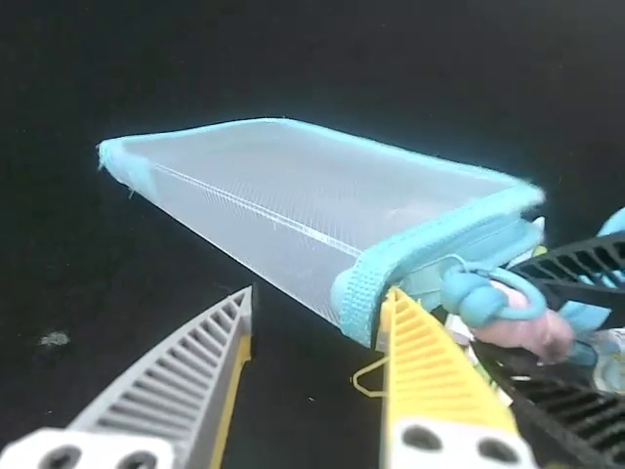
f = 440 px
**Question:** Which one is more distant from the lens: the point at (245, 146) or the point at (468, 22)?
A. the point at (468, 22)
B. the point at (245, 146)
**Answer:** A. the point at (468, 22)

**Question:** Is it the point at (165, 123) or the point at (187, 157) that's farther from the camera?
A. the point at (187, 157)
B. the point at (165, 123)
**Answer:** B. the point at (165, 123)

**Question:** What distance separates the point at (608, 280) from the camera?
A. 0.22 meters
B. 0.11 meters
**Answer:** B. 0.11 meters

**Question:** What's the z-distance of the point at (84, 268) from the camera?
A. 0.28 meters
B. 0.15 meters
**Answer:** A. 0.28 meters

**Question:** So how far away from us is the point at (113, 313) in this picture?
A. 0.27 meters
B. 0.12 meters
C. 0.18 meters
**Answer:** A. 0.27 meters

